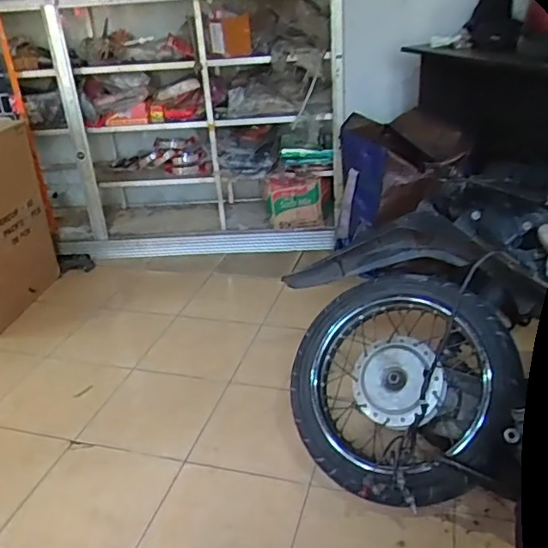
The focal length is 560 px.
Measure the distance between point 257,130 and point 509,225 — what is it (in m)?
1.201

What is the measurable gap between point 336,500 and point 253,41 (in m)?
1.585

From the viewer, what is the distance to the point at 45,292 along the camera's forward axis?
2.031 meters

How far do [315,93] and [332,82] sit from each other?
0.245 ft

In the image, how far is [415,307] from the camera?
3.999ft

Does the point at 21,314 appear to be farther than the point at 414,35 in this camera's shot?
No

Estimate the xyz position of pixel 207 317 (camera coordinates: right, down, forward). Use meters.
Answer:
(-0.213, 0.139, 1.796)

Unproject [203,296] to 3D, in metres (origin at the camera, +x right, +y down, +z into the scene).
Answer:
(-0.246, 0.079, 1.952)

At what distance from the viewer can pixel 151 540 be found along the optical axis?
109.6cm

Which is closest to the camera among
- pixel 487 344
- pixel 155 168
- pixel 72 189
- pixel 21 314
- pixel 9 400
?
pixel 487 344

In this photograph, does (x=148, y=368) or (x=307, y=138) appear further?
(x=307, y=138)

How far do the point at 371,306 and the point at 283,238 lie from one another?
953 mm

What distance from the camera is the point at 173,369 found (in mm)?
1567

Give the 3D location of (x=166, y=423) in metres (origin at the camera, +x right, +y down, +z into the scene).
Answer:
(-0.265, 0.369, 1.383)

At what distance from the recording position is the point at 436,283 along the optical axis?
3.866 ft

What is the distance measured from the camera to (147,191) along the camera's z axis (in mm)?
2438

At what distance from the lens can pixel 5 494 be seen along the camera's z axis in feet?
4.013

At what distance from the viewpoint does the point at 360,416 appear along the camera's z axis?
3.923ft

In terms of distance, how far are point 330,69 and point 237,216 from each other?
73.1cm

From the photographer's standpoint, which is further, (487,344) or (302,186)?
(302,186)

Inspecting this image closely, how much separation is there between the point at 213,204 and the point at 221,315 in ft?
2.328

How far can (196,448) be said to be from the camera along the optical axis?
1300 mm

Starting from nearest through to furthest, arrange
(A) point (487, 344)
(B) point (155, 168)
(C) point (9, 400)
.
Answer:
(A) point (487, 344) → (C) point (9, 400) → (B) point (155, 168)
